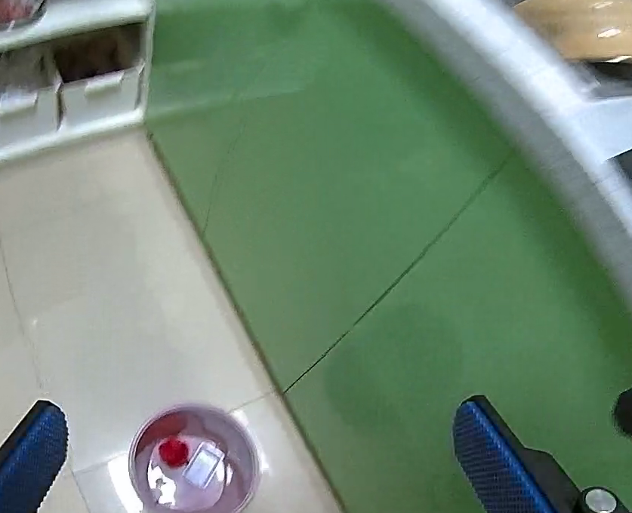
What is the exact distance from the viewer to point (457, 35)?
324 millimetres

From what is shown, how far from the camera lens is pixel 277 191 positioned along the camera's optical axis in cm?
68.1

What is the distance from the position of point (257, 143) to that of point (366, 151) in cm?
25.5

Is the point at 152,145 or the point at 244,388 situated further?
the point at 152,145

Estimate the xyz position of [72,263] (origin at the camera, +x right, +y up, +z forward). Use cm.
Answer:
(-55.7, -1.3, 96.3)

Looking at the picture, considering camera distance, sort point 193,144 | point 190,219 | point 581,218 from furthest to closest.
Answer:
point 190,219 > point 193,144 > point 581,218

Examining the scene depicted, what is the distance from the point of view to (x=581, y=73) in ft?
1.168

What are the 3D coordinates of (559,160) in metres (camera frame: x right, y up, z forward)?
(0.174, 0.068, 0.291)

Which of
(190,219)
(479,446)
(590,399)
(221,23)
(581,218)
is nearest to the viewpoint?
(479,446)

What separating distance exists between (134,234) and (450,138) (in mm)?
868

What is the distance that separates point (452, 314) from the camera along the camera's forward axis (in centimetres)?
45.5

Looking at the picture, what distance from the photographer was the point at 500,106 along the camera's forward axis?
31.9 cm

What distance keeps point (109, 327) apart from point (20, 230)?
0.349 meters

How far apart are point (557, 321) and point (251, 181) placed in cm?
53.6

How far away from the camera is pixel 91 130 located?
107.6cm

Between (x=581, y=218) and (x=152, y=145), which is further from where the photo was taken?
(x=152, y=145)

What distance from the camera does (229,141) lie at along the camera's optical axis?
2.507 ft

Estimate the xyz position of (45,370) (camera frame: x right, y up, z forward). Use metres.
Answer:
(-0.555, -0.237, 0.823)

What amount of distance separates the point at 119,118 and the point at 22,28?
1.318ft

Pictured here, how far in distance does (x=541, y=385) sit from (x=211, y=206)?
736 mm

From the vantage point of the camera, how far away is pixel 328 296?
0.653 meters

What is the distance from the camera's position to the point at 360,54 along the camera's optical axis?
43.5 centimetres
